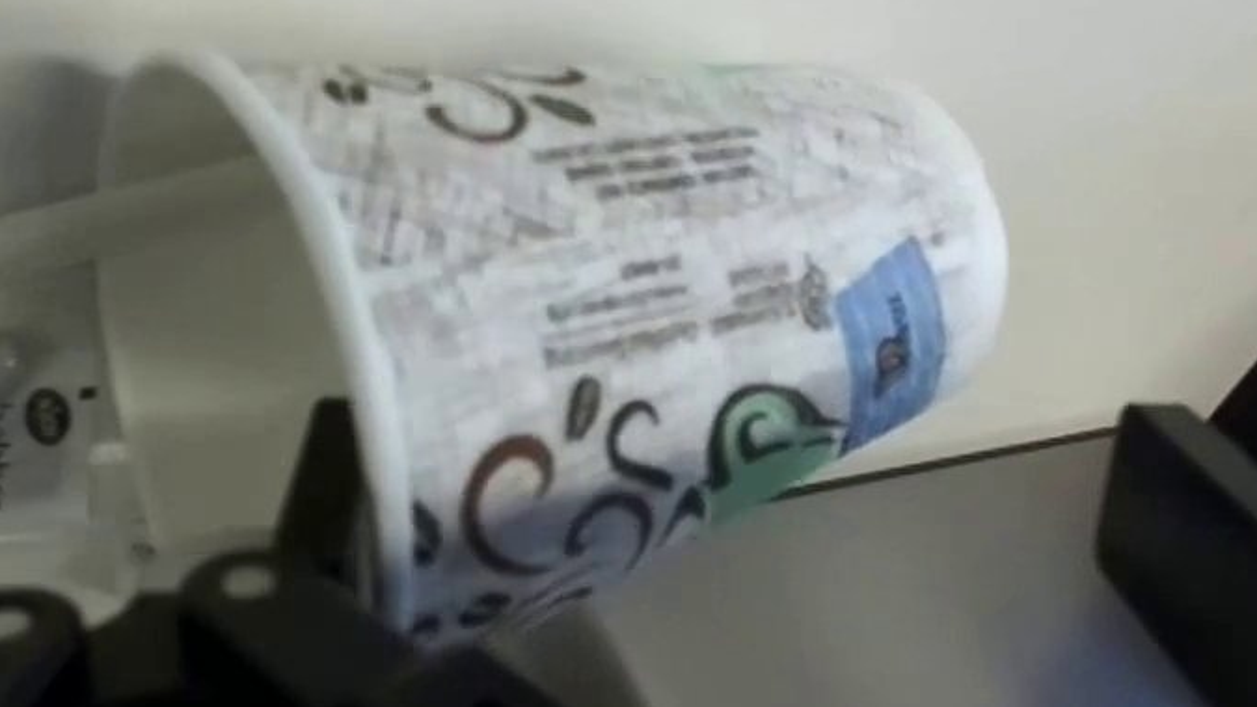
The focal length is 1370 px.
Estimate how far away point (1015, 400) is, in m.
0.345
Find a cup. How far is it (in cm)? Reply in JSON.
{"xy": [626, 276], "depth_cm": 14.4}
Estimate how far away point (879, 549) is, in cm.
31.5
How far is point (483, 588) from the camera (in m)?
0.137
